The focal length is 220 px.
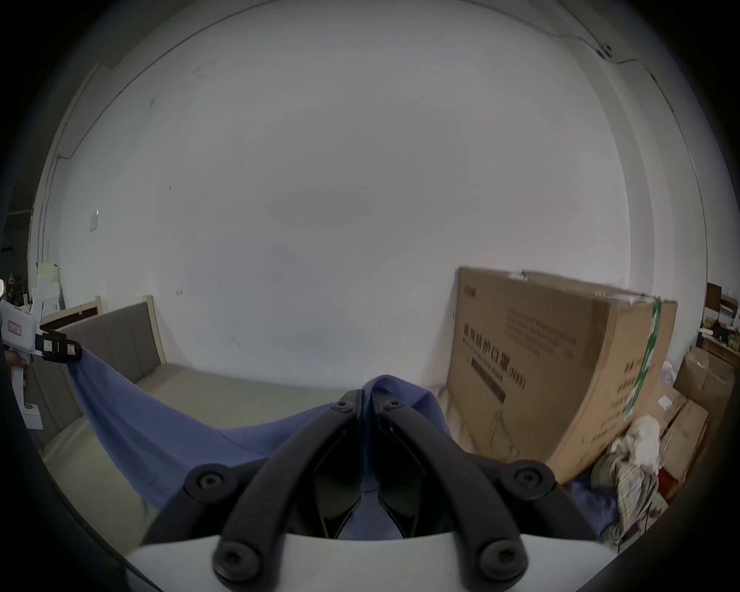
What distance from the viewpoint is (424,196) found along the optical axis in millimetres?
728

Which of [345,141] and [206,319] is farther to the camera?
[206,319]

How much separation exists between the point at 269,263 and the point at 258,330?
284 mm

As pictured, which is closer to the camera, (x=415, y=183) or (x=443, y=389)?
(x=415, y=183)

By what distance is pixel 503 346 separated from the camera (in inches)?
18.09

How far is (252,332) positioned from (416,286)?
0.689 m

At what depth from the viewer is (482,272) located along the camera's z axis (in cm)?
59.9

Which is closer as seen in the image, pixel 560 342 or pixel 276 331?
pixel 560 342

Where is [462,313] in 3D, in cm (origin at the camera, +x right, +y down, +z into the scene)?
(33.1, 6.1, 74.0)

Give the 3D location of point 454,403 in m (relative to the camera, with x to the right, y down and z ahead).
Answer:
(0.317, 0.403, 0.724)

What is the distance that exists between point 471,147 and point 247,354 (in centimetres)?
128.1

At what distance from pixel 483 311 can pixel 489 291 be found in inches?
2.55

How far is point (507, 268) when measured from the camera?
2.529ft

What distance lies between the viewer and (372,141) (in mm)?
688

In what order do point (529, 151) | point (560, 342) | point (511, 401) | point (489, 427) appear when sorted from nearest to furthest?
point (560, 342), point (511, 401), point (489, 427), point (529, 151)

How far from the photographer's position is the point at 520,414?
0.352 metres

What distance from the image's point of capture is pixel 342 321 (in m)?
0.817

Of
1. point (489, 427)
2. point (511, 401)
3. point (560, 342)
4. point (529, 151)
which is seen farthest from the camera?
point (529, 151)

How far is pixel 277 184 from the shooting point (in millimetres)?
720

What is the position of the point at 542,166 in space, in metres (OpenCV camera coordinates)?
(0.786, -0.593, 0.674)

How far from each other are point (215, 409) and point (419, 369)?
0.817 metres

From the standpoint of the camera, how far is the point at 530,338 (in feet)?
1.181

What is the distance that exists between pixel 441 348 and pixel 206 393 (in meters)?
0.994
